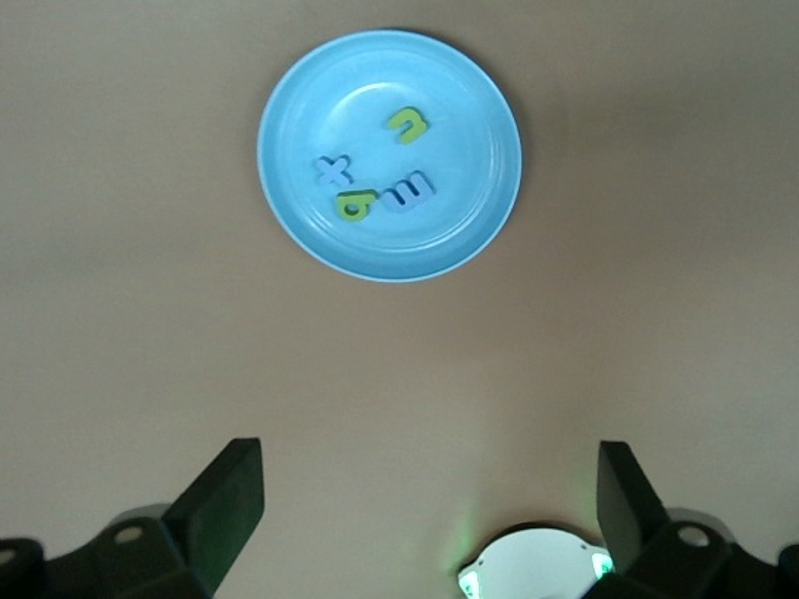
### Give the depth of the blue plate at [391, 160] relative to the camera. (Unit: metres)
The blue plate sits about 0.45 m away.

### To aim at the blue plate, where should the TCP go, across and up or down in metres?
About 0.05 m left and 0.11 m up.

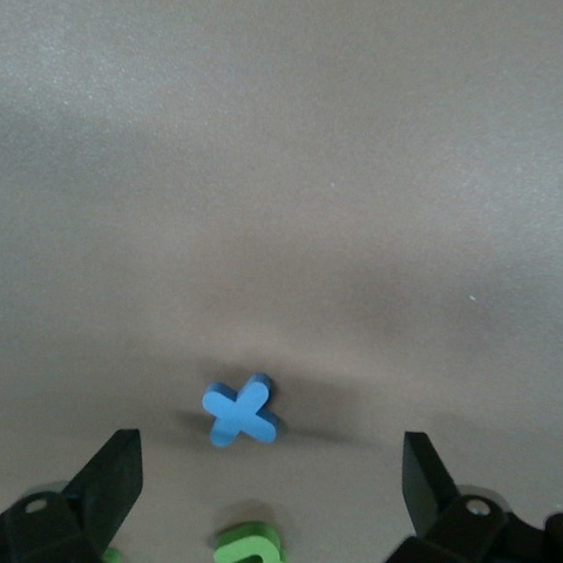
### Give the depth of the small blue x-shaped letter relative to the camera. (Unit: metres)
The small blue x-shaped letter sits about 0.16 m away.

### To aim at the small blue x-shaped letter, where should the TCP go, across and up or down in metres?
About 0.01 m left and 0.02 m up.

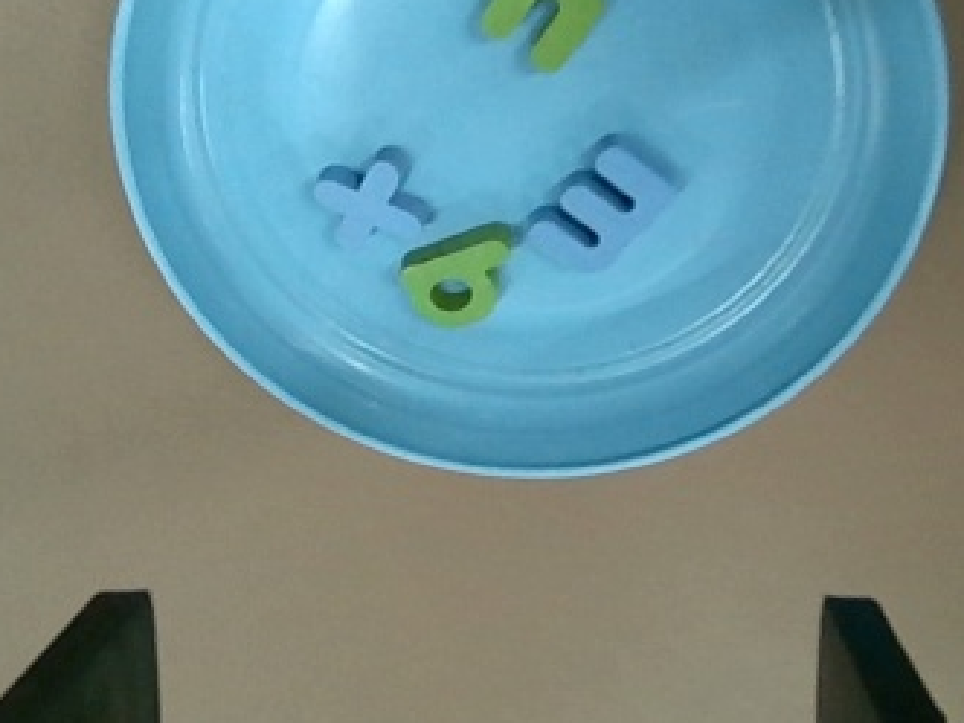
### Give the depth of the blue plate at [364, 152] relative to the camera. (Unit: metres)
The blue plate sits about 0.30 m away.

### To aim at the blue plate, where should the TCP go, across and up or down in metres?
About 0.04 m left and 0.07 m up.

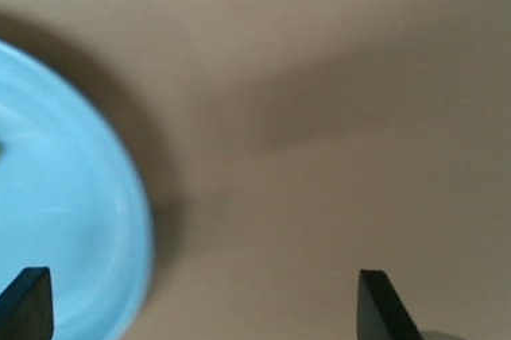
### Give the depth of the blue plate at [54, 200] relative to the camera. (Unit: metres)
The blue plate sits about 0.26 m away.

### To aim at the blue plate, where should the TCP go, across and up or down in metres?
About 0.08 m left and 0.00 m up.

